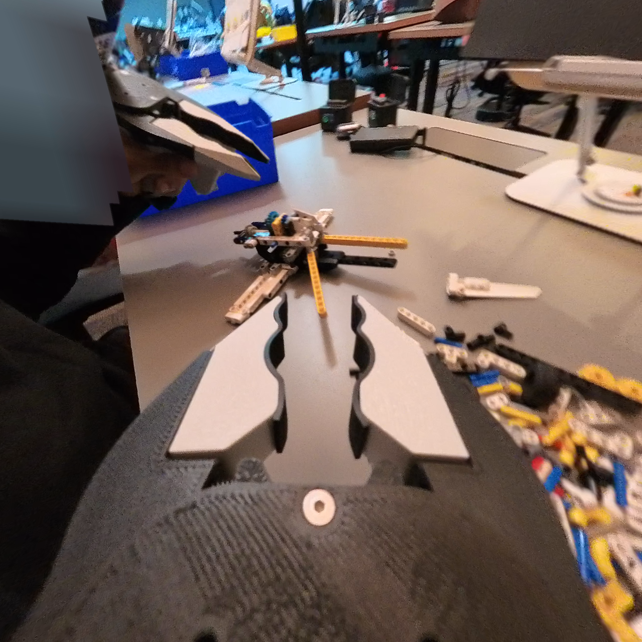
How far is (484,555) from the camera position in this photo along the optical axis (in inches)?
1.74

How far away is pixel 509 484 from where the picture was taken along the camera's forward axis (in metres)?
0.057

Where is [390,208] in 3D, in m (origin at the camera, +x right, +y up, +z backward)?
(0.105, 0.170, -0.406)

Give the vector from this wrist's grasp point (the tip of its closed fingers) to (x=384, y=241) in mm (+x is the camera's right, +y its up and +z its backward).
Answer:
(66, 69, -129)

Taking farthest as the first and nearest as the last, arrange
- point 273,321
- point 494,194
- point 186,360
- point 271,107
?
point 271,107 > point 494,194 > point 186,360 > point 273,321

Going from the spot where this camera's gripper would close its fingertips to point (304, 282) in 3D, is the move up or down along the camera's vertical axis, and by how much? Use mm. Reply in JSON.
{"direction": "up", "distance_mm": 31}

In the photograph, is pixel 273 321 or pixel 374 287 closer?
pixel 273 321

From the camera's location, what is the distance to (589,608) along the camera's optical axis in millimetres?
42

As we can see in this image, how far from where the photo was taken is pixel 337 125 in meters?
0.627

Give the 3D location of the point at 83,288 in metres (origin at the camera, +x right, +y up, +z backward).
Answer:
(-0.373, 0.051, -0.422)

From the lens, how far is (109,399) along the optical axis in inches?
10.13

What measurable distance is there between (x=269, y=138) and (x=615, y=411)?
0.543m

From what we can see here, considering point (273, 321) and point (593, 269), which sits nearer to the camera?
point (273, 321)

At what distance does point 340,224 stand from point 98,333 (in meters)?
1.026

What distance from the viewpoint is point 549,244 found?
31.1 centimetres

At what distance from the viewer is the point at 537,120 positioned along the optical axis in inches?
97.04

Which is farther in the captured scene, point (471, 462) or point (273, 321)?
point (273, 321)

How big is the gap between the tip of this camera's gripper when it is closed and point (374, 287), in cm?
16.1

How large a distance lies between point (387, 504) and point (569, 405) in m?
0.222

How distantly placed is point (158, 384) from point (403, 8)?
142.74 inches

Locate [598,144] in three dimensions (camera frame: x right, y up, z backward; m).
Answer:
(1.475, 0.937, -1.434)

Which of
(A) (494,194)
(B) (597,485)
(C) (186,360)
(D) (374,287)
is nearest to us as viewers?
(B) (597,485)

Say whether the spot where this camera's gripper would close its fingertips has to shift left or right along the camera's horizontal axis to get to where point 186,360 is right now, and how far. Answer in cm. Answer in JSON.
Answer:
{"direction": "left", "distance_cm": 13.2}

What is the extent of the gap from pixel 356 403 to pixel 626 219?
0.448 m

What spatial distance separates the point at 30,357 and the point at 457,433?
0.320 meters

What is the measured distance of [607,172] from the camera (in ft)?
1.276

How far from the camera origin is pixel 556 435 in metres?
0.177
